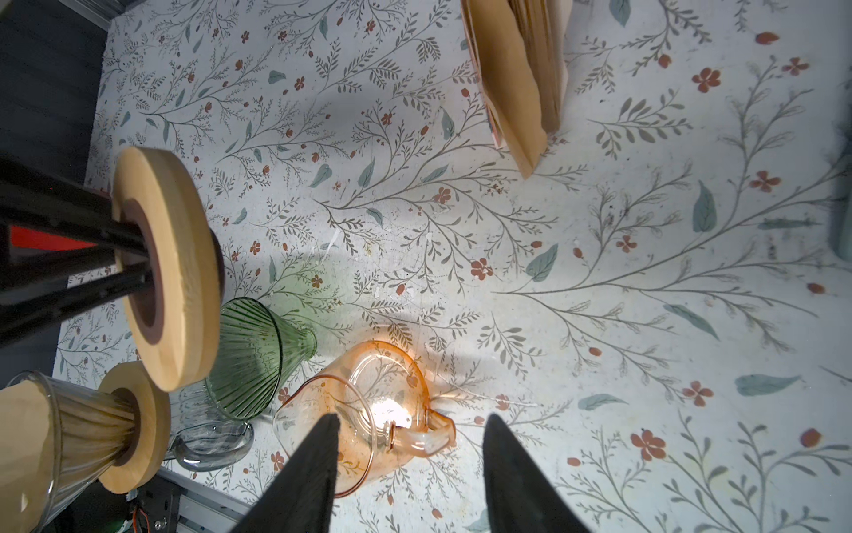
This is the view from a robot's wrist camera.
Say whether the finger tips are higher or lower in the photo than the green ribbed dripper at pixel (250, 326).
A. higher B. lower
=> B
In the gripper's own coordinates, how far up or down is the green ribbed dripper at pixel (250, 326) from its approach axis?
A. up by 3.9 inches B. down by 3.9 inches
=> B
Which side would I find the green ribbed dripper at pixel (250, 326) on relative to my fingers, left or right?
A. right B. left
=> B
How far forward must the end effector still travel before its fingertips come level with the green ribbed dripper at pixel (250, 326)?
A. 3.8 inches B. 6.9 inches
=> B
